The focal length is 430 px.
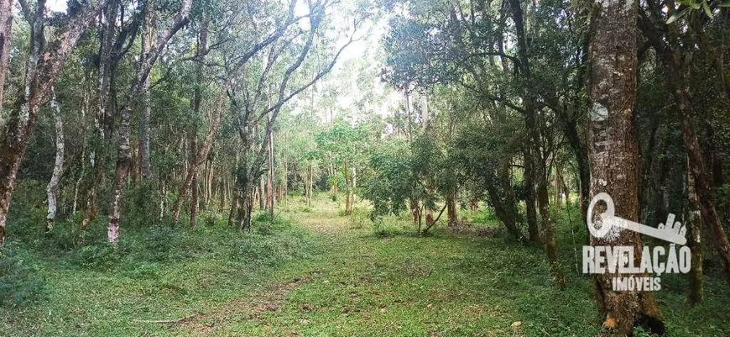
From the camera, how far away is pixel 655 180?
11.7 meters

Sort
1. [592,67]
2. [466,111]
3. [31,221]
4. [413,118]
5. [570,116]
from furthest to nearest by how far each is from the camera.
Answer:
[413,118] > [466,111] > [31,221] > [570,116] > [592,67]

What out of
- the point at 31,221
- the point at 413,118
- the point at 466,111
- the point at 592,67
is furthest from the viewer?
the point at 413,118

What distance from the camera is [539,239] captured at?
42.7ft

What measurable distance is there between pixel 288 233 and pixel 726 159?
13.8m

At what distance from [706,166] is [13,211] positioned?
1893 centimetres

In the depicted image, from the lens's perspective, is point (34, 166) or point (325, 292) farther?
point (34, 166)

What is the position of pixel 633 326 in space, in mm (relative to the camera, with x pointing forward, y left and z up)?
(4277, -2684, -1575)

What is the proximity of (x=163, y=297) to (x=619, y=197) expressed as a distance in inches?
284

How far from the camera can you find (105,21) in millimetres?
11180

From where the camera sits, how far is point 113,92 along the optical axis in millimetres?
11922

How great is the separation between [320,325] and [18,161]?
5168 mm

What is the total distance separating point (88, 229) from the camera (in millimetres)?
11711

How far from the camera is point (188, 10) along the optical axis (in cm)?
1021

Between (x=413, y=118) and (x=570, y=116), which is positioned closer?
(x=570, y=116)

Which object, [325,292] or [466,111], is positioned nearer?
[325,292]

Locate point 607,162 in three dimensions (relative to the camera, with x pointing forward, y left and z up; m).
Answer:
(4.36, -2.46, 0.06)

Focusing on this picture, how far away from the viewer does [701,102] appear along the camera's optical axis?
651 centimetres

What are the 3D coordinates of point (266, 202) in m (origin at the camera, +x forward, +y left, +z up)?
(32.78, 7.54, -2.63)

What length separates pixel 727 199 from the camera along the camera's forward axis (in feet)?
18.0

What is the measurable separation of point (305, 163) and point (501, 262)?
27.9 meters

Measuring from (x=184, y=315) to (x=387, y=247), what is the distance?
773 cm

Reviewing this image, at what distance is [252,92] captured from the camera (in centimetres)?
1997
